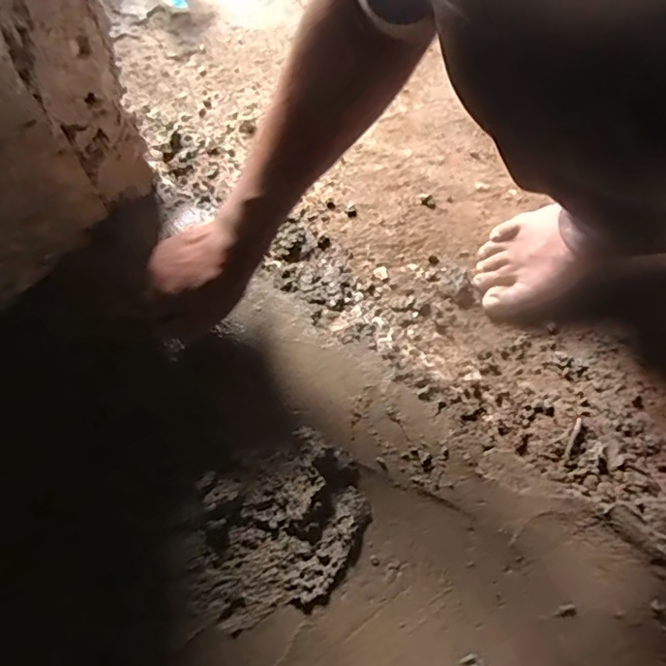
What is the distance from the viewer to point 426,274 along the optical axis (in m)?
0.593

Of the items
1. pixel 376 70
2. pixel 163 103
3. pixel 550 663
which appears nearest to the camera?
pixel 376 70

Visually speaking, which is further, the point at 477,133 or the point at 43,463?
the point at 477,133

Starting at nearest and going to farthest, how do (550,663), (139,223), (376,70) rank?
(376,70), (550,663), (139,223)

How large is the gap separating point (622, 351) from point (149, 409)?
0.473m

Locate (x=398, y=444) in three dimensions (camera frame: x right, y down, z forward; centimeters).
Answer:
(6.1, 10.4, 52.1)

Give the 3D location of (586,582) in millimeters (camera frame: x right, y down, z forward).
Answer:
(215, 211, 473)

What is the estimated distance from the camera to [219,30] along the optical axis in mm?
740

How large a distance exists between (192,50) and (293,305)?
393mm

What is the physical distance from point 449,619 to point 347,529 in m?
0.110

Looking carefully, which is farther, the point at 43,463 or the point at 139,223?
the point at 139,223

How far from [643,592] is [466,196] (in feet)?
1.393

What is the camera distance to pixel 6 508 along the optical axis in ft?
1.636

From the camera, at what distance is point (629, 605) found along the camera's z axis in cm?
46.4

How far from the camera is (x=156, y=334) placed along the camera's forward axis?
20.08 inches

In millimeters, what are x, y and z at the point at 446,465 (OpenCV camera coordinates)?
(104, 121, 511)

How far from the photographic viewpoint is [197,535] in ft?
1.616

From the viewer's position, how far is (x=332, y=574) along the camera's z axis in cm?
47.2

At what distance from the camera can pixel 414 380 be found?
540 millimetres

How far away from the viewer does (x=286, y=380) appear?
1.803 ft

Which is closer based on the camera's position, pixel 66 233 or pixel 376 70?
pixel 376 70

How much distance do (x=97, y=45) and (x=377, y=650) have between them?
56.7 cm
